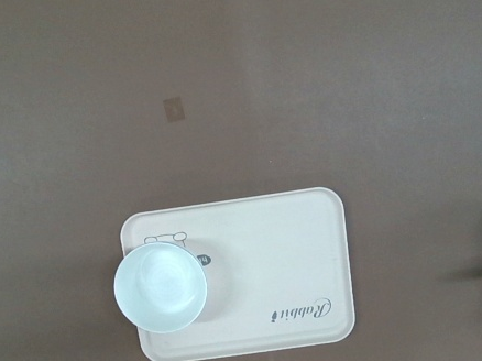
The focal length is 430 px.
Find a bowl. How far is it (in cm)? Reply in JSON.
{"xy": [160, 288], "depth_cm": 58.6}
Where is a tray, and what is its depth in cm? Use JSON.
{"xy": [291, 249], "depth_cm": 59.1}
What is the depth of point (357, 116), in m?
0.564
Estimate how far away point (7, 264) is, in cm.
60.2
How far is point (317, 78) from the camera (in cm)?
55.7
